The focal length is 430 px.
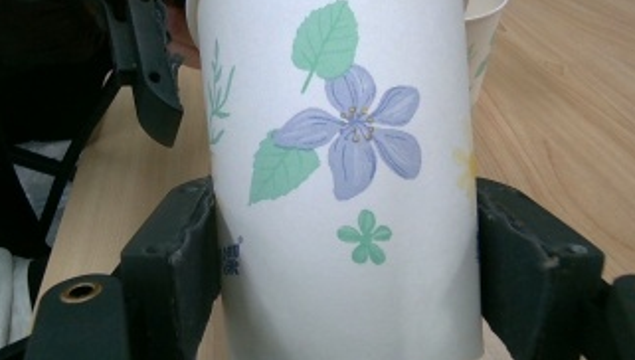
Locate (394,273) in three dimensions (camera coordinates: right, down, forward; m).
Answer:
(0.013, 0.016, 0.075)

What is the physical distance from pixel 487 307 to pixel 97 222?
0.294 meters

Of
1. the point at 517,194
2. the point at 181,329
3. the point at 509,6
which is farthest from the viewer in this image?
the point at 509,6

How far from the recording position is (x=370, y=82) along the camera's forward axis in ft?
0.254

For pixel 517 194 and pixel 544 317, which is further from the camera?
pixel 517 194

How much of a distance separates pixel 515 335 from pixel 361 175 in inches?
1.59

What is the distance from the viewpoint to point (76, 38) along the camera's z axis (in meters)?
0.276

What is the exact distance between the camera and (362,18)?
0.255 feet

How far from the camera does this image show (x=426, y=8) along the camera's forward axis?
0.082m

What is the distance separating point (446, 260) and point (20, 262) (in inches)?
15.06

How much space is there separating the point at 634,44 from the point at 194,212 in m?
0.424

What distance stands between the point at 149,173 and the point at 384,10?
0.985 ft

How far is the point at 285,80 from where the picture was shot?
7.9 centimetres

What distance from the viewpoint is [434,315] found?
0.077 meters

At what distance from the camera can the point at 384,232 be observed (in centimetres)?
7.6

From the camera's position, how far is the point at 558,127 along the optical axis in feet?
1.010

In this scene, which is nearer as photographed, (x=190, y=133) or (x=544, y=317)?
(x=544, y=317)

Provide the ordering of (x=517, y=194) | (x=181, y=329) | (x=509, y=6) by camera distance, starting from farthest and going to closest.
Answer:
(x=509, y=6)
(x=517, y=194)
(x=181, y=329)

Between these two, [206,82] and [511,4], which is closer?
[206,82]

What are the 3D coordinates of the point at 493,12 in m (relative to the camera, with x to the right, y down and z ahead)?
(0.112, -0.106, 0.276)

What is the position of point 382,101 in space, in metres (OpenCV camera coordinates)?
(0.012, -0.014, 0.077)

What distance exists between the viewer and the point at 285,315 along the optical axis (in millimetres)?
77

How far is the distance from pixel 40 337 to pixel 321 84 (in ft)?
0.191
